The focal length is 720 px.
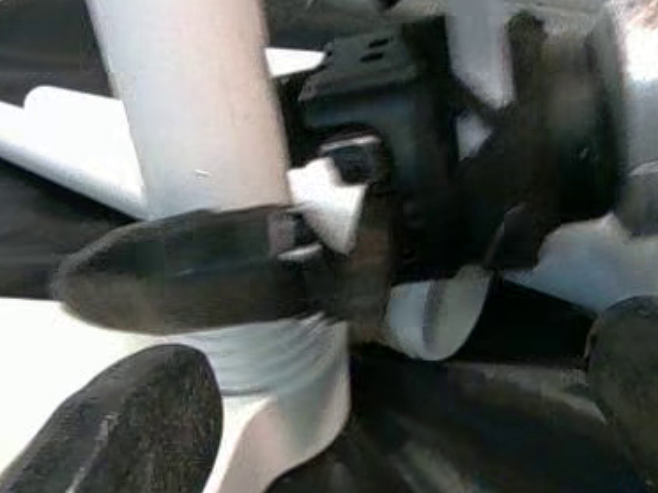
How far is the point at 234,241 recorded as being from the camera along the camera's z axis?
0.152 metres

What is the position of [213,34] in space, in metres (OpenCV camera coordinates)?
(-0.024, -0.045, 0.152)

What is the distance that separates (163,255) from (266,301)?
0.024 metres

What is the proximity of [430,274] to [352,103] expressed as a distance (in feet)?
0.160

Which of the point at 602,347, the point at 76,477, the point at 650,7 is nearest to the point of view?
the point at 76,477

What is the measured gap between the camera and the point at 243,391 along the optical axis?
188mm

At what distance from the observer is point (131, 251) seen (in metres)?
0.157

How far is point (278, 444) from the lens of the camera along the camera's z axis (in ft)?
0.658

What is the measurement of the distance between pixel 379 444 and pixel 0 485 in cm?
16.4

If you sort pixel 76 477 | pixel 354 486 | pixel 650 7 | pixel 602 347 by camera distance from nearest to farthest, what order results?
pixel 76 477 → pixel 602 347 → pixel 650 7 → pixel 354 486

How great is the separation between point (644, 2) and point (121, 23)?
0.378ft

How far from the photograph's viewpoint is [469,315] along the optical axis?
0.240m

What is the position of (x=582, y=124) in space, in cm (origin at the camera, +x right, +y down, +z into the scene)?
(5.8, -2.8, 16.3)

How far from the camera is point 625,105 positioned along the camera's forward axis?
15.4 centimetres

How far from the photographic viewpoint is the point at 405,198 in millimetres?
170

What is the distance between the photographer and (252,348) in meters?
0.178

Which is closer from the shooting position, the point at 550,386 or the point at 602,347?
the point at 602,347

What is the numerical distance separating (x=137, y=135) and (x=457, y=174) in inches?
2.92

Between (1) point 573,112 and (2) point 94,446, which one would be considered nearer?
(2) point 94,446

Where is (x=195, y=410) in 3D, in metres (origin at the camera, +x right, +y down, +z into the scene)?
(-0.018, 0.022, 0.095)

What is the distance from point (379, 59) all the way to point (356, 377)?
0.114 meters

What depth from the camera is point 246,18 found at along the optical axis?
15.5 cm

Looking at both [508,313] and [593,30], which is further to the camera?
[508,313]
